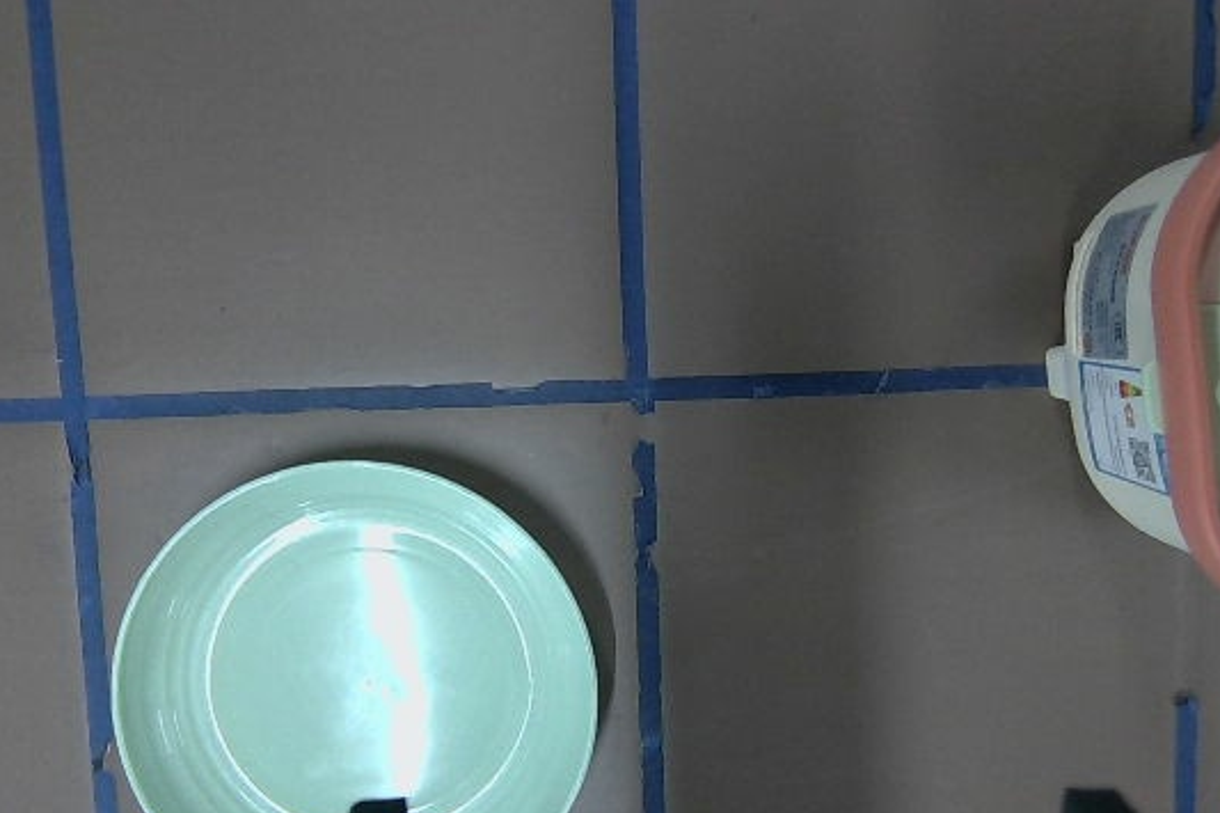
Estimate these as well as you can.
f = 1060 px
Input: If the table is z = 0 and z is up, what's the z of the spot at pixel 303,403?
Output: The spot at pixel 303,403 is 0mm above the table.
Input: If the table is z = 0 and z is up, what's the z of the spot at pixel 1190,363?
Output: Relative to the table, the height of the spot at pixel 1190,363 is 148mm.
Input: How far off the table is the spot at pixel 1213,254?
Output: Relative to the table, the height of the spot at pixel 1213,254 is 137mm.
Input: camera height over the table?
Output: The lens's height over the table is 462mm.
